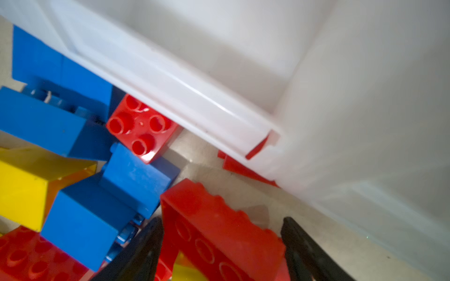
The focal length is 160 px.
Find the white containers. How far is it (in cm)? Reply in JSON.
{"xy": [170, 80], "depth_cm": 6.1}
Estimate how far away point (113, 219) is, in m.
0.09
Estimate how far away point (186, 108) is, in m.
0.07
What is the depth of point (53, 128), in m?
0.08
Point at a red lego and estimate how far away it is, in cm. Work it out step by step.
Location: (142, 126)
Edge pixels: (114, 111), (165, 146)
Span in the image = √((165 - 114)² + (146 - 111)²) = 62 px
Real span ≈ 3.4 cm
Distance = focal length · real span / span in the image = 160 · 3.4 / 62 = 8.8 cm
